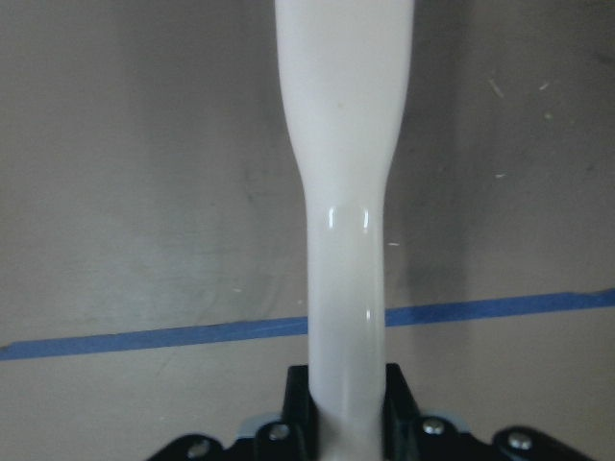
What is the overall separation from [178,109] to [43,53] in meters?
0.064

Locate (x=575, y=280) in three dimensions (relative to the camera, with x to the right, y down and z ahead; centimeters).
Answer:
(13.1, 2.4, 21.9)

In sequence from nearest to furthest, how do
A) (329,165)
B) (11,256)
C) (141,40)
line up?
(329,165) < (141,40) < (11,256)

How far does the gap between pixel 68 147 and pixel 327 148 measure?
0.140 metres

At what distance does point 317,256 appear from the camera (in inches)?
5.46

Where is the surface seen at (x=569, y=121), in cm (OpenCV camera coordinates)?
(11.8, -5.0, 20.1)

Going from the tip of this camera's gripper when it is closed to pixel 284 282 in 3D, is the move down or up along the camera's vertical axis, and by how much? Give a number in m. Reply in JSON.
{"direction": "up", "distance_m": 0.032}

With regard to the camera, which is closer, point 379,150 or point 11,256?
point 379,150

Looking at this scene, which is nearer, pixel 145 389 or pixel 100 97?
pixel 100 97

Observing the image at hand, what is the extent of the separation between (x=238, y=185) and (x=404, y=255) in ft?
0.285

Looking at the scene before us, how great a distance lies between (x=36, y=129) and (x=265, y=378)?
16.6 centimetres

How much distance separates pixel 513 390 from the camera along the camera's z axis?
0.234 m

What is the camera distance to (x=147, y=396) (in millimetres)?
239

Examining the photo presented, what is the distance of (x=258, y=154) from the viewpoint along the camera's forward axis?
20.8cm

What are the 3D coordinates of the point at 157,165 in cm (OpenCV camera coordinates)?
(-7.1, -3.1, 21.0)

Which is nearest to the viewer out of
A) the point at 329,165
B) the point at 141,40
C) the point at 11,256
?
the point at 329,165

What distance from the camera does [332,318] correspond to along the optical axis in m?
0.136

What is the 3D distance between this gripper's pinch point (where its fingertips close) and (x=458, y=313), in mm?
91

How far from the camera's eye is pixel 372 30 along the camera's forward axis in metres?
0.129

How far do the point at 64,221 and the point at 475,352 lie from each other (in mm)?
216

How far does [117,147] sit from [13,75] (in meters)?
0.055

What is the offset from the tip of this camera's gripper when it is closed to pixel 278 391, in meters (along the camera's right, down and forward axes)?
(-0.028, 0.027, 0.076)

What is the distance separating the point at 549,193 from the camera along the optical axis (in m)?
0.209

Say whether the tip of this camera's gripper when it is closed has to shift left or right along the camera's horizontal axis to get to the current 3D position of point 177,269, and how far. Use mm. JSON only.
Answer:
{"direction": "left", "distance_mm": 78}

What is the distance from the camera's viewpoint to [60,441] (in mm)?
247

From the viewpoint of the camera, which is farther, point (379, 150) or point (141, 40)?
point (141, 40)

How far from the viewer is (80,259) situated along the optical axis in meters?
0.222
